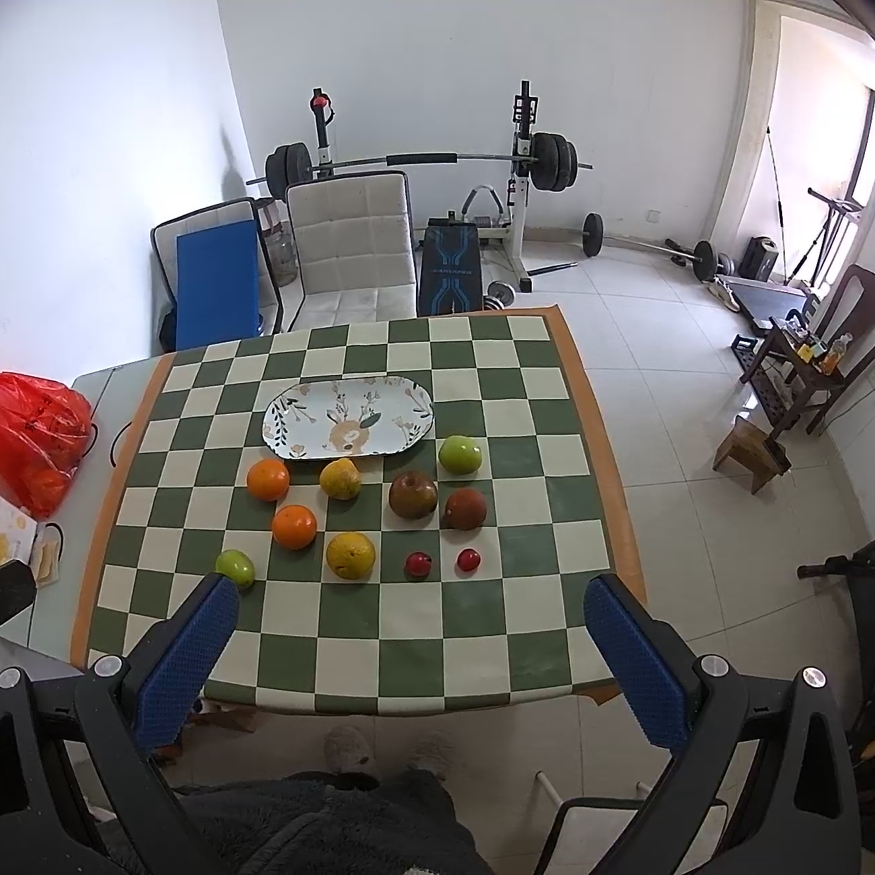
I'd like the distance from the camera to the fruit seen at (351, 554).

roughly 47.7 cm

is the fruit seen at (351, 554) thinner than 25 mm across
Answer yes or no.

no

